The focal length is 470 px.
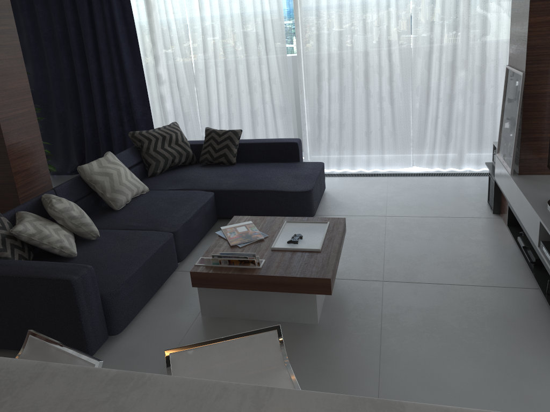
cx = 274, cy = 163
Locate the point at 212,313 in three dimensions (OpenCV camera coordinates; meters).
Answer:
(-0.37, 0.89, 2.82)

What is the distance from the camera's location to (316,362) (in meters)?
2.38

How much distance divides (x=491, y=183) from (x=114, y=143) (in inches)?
167

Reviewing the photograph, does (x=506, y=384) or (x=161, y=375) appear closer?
(x=161, y=375)

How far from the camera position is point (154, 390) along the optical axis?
4.03ft

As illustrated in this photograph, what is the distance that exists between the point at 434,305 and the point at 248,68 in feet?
11.0

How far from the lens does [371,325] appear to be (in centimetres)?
262

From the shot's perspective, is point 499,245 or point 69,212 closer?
point 69,212

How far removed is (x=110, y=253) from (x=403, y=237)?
2.11 meters

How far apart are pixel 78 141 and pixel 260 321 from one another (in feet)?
13.8

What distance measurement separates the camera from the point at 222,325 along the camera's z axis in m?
2.74

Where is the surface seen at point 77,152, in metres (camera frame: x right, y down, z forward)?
(-2.51, -0.14, 6.04)

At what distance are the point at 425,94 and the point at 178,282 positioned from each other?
3121mm

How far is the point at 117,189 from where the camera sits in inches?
150

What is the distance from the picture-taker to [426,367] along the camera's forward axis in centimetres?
228

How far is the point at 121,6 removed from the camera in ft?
17.7

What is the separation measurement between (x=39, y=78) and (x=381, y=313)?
16.7ft

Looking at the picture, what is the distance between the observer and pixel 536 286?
2.86m

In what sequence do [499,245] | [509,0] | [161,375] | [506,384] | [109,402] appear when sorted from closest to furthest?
[109,402], [161,375], [506,384], [499,245], [509,0]

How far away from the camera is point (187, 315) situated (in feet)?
9.41

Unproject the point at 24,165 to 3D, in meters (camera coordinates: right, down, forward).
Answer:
(-2.37, 0.02, 4.49)

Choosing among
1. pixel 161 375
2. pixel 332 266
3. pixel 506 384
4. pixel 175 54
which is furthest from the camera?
pixel 175 54

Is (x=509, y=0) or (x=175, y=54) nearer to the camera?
(x=509, y=0)
